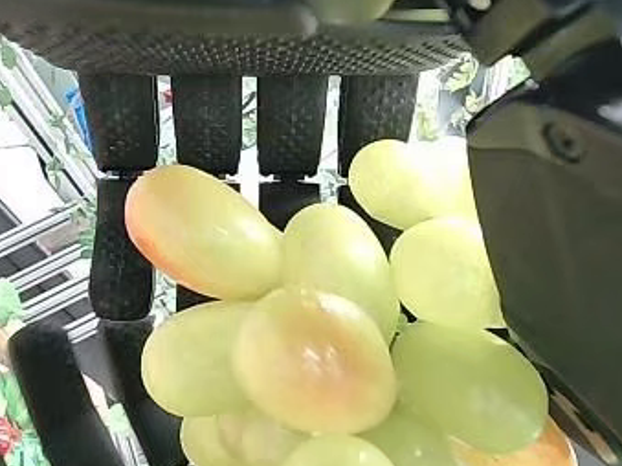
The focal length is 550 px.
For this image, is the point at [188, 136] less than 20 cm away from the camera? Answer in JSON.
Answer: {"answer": true}
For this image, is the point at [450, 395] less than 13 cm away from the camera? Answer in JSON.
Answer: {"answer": true}
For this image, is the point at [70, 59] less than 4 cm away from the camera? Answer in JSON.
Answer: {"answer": false}
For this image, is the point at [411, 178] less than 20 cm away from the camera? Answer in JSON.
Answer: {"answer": true}
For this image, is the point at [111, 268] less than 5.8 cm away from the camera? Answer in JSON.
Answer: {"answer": false}
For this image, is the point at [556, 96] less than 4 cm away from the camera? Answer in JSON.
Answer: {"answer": false}
